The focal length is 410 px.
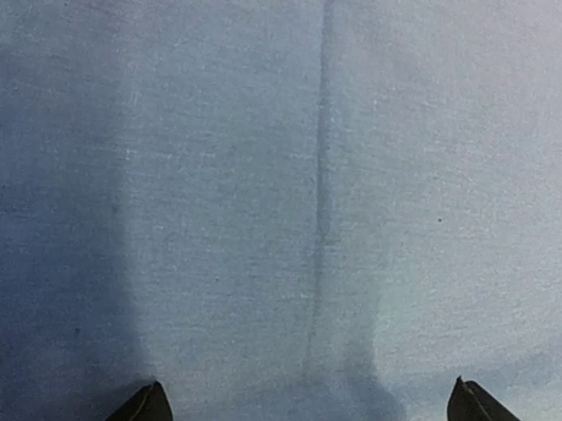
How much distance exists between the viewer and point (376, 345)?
12.5cm

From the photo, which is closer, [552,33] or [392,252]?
[392,252]

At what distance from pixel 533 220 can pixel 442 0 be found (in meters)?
0.10

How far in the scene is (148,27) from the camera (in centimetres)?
9.4

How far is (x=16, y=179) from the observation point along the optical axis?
0.08m

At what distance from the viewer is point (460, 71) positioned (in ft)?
0.44

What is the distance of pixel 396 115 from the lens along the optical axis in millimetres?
124

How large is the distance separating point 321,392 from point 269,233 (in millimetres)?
53

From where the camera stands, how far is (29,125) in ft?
0.28

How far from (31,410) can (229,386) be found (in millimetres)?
55

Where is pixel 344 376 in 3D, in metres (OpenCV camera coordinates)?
(0.019, 0.052, 0.121)

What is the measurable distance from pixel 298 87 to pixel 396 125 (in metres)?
0.04

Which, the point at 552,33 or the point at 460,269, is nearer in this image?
the point at 460,269

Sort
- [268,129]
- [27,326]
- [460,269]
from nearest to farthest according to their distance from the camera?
1. [27,326]
2. [268,129]
3. [460,269]

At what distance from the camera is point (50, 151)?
0.09m

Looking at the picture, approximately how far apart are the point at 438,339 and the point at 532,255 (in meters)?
0.06

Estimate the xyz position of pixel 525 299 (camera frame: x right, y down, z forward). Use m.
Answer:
(0.108, 0.040, 0.158)

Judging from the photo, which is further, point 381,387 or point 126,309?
point 381,387

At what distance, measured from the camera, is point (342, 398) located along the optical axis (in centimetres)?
12.2

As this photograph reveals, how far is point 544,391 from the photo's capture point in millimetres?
174

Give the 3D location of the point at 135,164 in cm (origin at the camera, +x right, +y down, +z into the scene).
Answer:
(-3.5, -1.1, 9.6)

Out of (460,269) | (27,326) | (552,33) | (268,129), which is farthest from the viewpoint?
(552,33)
